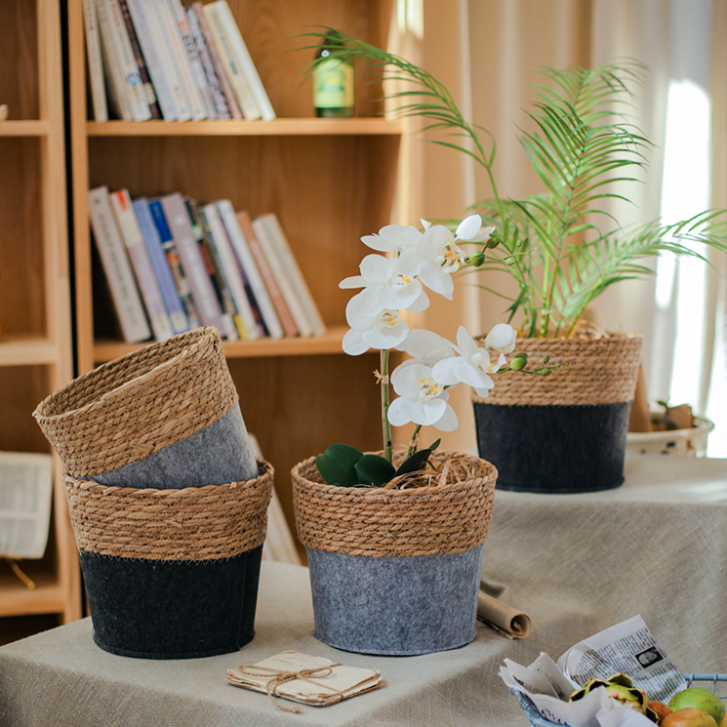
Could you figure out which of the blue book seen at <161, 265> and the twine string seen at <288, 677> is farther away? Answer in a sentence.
For the blue book seen at <161, 265> versus the twine string seen at <288, 677>, the deeper object is the blue book.
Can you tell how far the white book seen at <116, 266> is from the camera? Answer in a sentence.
The range from the camera to the white book seen at <116, 266> is 202.4 centimetres.
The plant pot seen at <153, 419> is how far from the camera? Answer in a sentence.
The plant pot seen at <153, 419> has a depth from the camera of 124.6 centimetres.
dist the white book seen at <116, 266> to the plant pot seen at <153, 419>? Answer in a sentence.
The white book seen at <116, 266> and the plant pot seen at <153, 419> sit about 82.6 centimetres from each other.
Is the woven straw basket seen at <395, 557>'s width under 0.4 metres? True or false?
true
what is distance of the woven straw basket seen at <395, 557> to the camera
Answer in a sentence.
The distance from the camera to the woven straw basket seen at <395, 557> is 126.8 centimetres.
